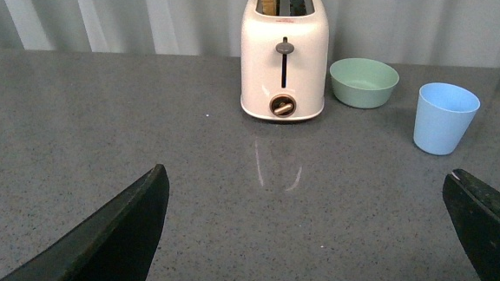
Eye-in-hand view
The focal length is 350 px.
Before grasping the cup near (450, 114), does the gripper need to go left?
no
What distance is the cream toaster from the robot's fingertips? Round it. Use a full sentence.
The separation between the fingertips and the cream toaster measures 36cm.
Guess how far the cup near (450, 114) is from the lens. Round it. Use a full sentence.
The camera sees the cup near (450, 114) at a depth of 45cm.
